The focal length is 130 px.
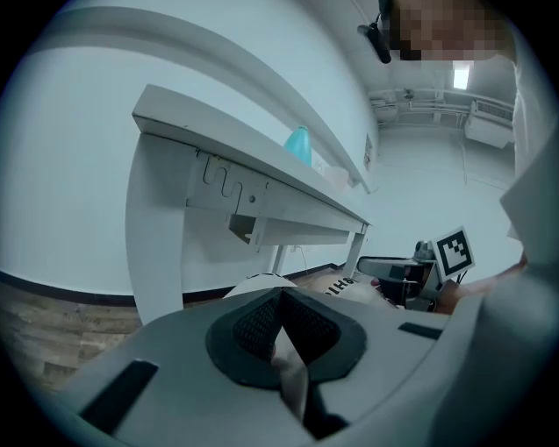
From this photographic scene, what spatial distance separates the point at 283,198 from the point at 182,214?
0.380ft

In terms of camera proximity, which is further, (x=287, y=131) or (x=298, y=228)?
(x=287, y=131)

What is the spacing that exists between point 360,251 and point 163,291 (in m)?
0.728

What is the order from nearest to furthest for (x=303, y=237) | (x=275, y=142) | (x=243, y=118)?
(x=275, y=142)
(x=303, y=237)
(x=243, y=118)

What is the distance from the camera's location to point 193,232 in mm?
632

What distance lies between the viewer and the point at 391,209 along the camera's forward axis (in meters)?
1.964

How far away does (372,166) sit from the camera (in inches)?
79.00

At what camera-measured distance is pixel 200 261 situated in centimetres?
69.1

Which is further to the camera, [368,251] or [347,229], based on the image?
[368,251]

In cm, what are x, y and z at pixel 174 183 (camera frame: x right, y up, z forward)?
(-8.0, 3.0, 8.3)

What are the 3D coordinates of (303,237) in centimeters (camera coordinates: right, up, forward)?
(5.8, -3.3, 32.0)

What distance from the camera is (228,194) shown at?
4.62 inches

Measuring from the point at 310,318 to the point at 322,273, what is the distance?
6.152 feet

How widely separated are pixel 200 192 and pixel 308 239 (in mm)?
291

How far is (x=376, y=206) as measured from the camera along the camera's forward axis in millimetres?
2157

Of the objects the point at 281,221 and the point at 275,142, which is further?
the point at 281,221

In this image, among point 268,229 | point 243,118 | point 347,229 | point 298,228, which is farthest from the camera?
point 243,118

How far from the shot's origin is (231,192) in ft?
0.389

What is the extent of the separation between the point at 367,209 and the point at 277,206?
2.723m

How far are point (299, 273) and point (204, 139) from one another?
59.67 inches

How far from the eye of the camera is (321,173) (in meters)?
0.598

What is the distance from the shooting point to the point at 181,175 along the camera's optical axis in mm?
85

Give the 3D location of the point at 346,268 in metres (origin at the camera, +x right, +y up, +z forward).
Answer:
(0.348, -0.237, 0.631)
